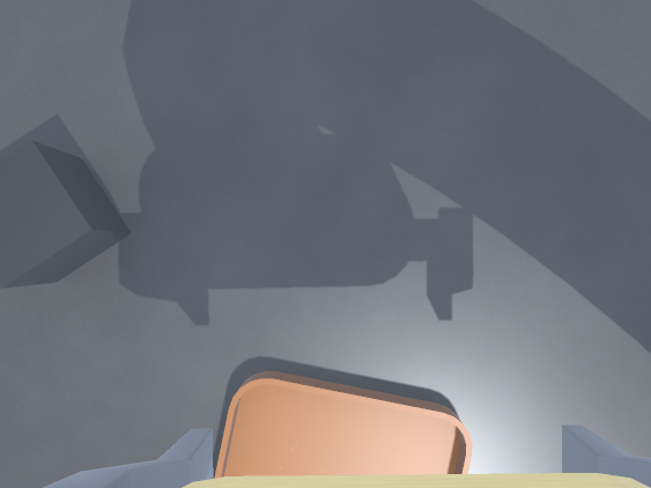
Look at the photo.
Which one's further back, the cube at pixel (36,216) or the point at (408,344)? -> The point at (408,344).
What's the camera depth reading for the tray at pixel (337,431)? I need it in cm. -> Approximately 21.6 centimetres.
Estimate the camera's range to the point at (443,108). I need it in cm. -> Approximately 22.0 centimetres.
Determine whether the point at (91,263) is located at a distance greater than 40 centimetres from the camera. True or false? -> False.
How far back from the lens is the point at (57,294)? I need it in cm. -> Approximately 22.1 centimetres.
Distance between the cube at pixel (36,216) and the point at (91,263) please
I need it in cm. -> Approximately 4.0 centimetres.
